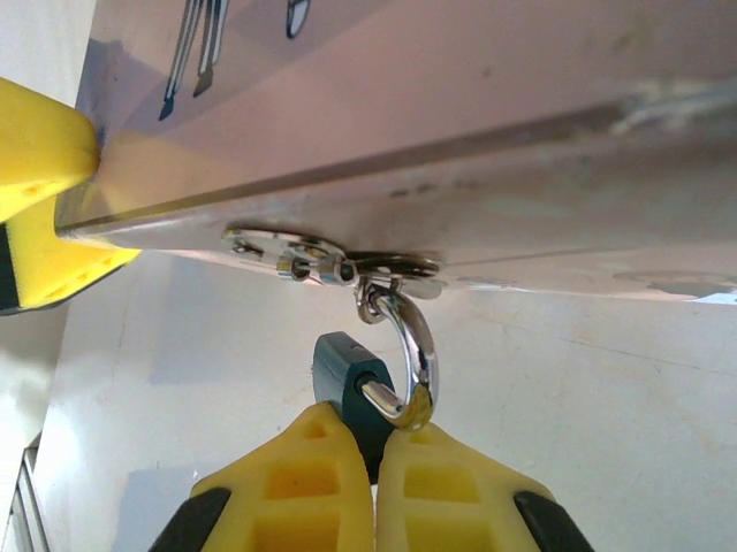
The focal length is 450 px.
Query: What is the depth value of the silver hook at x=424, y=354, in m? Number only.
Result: 0.077
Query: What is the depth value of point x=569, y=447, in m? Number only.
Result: 0.101
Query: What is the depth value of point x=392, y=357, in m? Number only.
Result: 0.143
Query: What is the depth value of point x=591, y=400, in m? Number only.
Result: 0.099
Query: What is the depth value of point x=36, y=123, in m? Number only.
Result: 0.098
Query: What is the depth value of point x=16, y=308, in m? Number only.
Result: 0.163
